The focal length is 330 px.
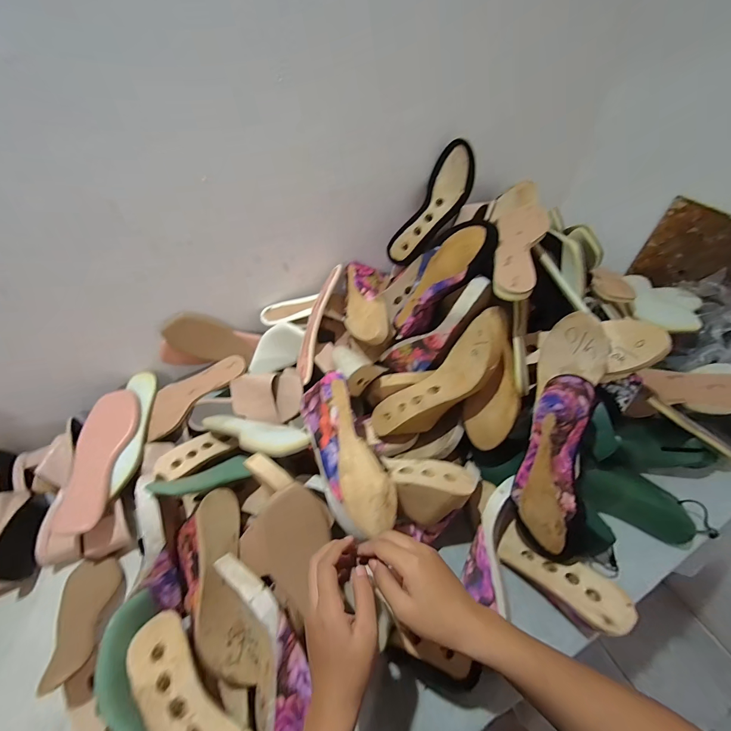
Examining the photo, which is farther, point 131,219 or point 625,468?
point 625,468

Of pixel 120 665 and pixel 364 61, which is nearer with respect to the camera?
pixel 120 665

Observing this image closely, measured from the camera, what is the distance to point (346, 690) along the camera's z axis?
10.76 inches

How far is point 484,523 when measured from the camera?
46.8cm

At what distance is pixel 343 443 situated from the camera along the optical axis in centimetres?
43.2

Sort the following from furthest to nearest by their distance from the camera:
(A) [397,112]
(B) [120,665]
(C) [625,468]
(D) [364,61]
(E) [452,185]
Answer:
(E) [452,185] > (C) [625,468] > (A) [397,112] > (D) [364,61] > (B) [120,665]

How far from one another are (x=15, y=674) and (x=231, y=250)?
0.668 m

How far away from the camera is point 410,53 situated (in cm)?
44.0

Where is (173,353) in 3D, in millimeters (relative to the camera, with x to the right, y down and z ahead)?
(-363, -22, 630)

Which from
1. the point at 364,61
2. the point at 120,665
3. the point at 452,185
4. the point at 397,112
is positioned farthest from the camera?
the point at 452,185

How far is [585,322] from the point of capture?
0.468 m

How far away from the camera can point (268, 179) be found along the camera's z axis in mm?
514

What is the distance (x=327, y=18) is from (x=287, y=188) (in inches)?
8.06

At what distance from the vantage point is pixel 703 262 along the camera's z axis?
682 millimetres

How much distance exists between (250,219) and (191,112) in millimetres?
146

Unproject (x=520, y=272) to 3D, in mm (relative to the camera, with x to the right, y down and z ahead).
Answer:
(219, -131, 473)

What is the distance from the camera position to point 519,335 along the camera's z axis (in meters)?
0.516

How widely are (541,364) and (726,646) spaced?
1179mm

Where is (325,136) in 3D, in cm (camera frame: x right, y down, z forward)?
(-6.0, -34.0, 49.6)

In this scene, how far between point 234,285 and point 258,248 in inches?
3.46

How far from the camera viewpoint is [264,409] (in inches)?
23.73

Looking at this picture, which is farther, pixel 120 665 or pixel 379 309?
pixel 379 309

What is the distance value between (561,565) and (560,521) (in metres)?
0.080
